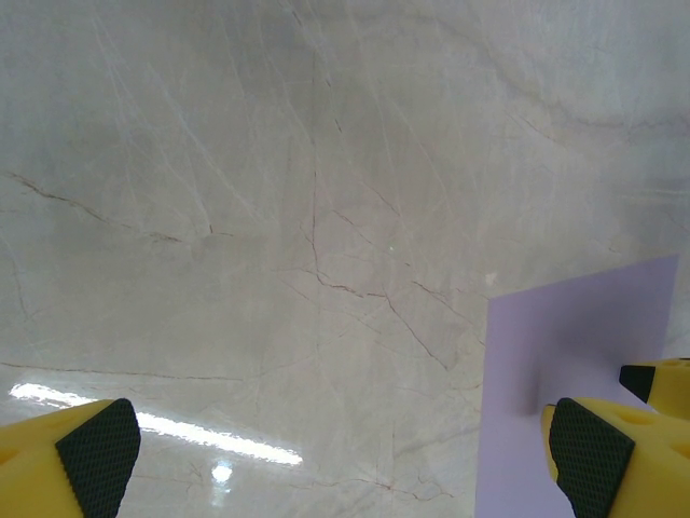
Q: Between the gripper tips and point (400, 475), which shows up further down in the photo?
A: point (400, 475)
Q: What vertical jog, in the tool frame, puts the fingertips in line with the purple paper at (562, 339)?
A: 3.4 in down
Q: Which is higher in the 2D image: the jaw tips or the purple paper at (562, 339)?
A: the purple paper at (562, 339)
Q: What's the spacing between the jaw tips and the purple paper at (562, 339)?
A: about 8.6 in
